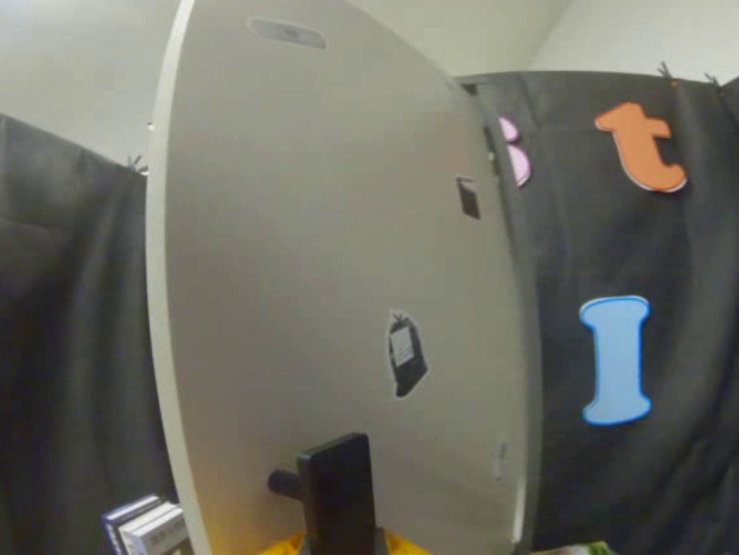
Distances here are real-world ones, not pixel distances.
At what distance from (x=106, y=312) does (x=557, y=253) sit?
112.3cm

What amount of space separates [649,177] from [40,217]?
4.857ft

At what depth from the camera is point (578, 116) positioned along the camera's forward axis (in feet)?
2.868

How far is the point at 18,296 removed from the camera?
0.760 metres

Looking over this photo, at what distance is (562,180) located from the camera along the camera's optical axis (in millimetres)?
882

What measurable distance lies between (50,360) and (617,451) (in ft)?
4.502

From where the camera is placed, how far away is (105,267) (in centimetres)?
100.4

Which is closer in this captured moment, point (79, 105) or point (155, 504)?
point (155, 504)

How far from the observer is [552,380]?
860 mm

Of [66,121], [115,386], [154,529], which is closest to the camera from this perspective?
[154,529]

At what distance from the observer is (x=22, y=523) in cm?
54.8

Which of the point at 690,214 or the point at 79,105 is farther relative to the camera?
the point at 79,105

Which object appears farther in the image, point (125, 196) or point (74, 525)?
point (125, 196)

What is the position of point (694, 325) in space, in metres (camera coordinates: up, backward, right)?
(-0.073, -0.745, 0.732)

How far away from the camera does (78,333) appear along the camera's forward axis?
2.879ft

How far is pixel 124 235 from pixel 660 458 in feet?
5.178

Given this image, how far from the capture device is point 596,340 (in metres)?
0.832

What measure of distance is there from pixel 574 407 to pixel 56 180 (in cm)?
149.0

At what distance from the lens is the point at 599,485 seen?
2.567ft

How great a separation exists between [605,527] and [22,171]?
6.111 feet

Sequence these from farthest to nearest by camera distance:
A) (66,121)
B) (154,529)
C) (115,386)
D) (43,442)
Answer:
(66,121), (115,386), (43,442), (154,529)

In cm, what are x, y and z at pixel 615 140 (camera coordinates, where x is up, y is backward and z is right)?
(40.9, -83.6, 57.2)

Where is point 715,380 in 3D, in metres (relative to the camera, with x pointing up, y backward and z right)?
(-0.207, -0.708, 0.803)
